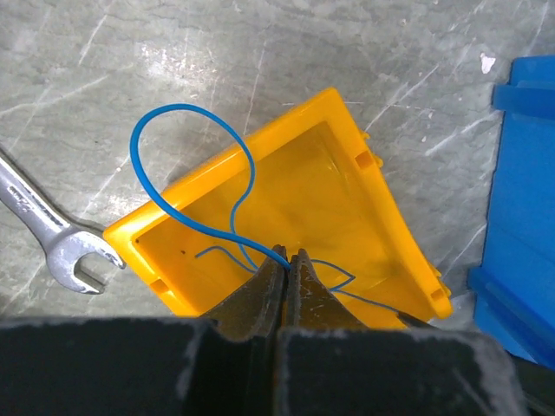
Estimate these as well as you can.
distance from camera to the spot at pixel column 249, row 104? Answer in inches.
9.0
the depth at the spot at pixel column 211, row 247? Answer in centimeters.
24.0
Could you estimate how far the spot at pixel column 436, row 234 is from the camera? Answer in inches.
10.7
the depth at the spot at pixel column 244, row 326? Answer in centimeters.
7.4
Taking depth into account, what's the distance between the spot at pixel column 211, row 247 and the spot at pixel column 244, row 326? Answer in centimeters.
17.0
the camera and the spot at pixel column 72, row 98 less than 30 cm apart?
Yes
